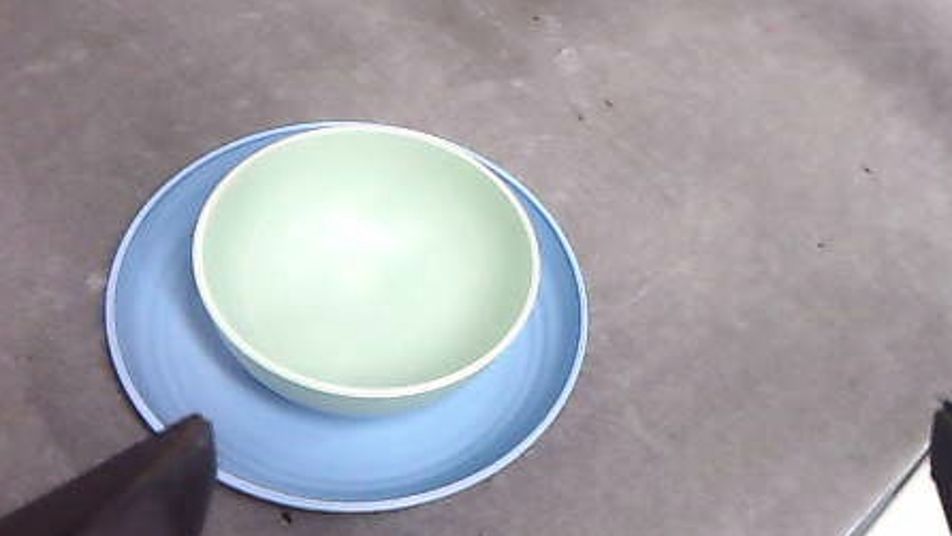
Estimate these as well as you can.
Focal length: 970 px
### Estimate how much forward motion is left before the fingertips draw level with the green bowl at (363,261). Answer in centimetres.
About 30.6 centimetres, forward only.

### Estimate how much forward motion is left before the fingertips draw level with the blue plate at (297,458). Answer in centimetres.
About 21.9 centimetres, forward only.

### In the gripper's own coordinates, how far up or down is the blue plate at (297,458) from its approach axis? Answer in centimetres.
The TCP, moving up or down in the gripper's frame to center on the blue plate at (297,458), needs to go 15.7 centimetres down.

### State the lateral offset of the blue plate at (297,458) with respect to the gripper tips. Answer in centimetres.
11.2 centimetres to the left to line up with the blue plate at (297,458).

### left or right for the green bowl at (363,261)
Left, that's it.

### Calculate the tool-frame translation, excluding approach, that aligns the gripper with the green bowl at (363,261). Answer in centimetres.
To line the gripper up with the green bowl at (363,261) in its own frame, it should move 10.0 centimetres to the left and 11.1 centimetres down.

